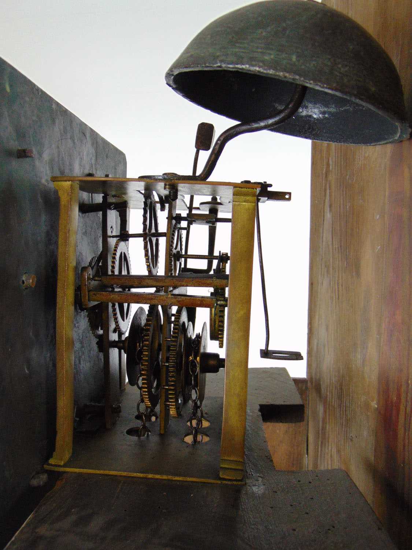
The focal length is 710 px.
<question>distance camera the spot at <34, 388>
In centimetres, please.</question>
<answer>It's 43.0 centimetres away.</answer>
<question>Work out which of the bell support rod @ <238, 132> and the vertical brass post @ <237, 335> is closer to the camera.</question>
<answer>Closer: the bell support rod</answer>
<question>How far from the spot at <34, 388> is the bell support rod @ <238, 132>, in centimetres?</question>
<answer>~19.7 centimetres</answer>
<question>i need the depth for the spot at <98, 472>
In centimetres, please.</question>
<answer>Estimated at 41.9 centimetres.</answer>
